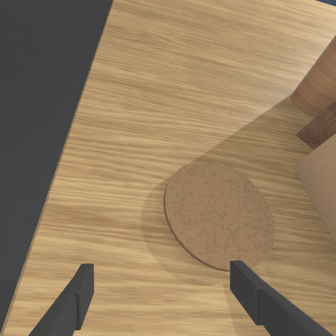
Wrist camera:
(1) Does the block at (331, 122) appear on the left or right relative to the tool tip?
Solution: Right.
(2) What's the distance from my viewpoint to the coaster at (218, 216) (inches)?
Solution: 6.4 in.
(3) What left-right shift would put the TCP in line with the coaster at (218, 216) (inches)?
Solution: Right: 1.8 in.
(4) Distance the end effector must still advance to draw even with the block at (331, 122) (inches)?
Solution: 4.1 in.
